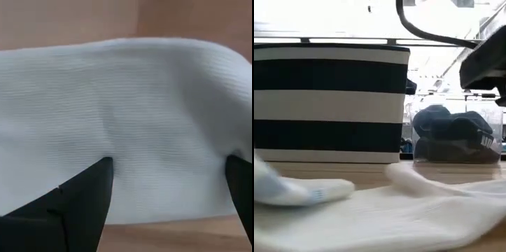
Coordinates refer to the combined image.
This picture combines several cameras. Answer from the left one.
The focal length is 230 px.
finger alignment to the white sock at pixel (133, 119) (metres; positive means left and down): [0.019, -0.022]
